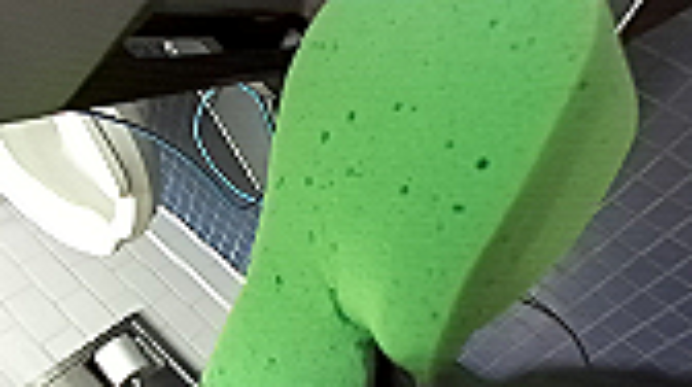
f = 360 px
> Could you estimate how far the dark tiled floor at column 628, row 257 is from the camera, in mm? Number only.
609
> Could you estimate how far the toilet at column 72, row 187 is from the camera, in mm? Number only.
756
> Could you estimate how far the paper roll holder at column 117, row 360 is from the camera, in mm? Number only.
860
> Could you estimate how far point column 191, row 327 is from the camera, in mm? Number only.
1008
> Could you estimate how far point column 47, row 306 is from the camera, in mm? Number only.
928
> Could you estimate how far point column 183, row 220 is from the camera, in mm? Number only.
1216
